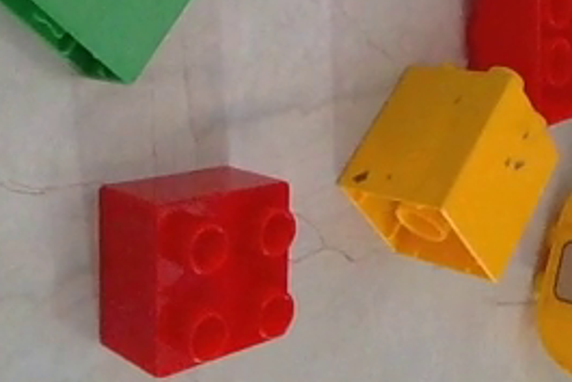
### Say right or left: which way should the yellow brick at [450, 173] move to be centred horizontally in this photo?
Left.

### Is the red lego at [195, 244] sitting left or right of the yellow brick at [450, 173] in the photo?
Left.

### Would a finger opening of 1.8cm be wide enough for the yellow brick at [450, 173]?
No.

